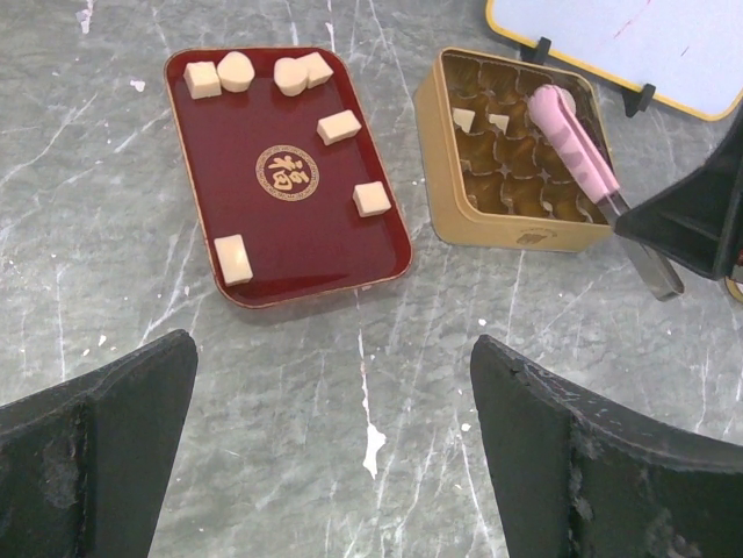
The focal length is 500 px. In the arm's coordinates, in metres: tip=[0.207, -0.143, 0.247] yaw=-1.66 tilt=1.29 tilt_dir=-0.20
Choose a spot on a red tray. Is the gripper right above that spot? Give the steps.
Red tray: at (323, 250)
Where the gripper would land: (223, 423)
Gap right in the picture: about 0.066 m
Gap up in the picture: about 0.144 m
Picture right, in the arm's axes = (cos(yaw), sin(yaw)) = (cos(-1.66), sin(-1.66)) = (-0.089, -0.996)
Picture up, in the arm's axes = (-sin(yaw), cos(yaw)) = (0.996, -0.089)
Move = gap right * picture right + gap up * picture up = 0.066 * (-0.089, -0.996) + 0.144 * (0.996, -0.089) = (0.138, -0.079) m
Goal = tip + move = (0.207, -0.143) + (0.138, -0.079) = (0.345, -0.222) m
Distance to move = sqrt(0.138^2 + (-0.079)^2) = 0.159 m
Lined up (within 0.02 m)? 0.159 >= 0.02, so no
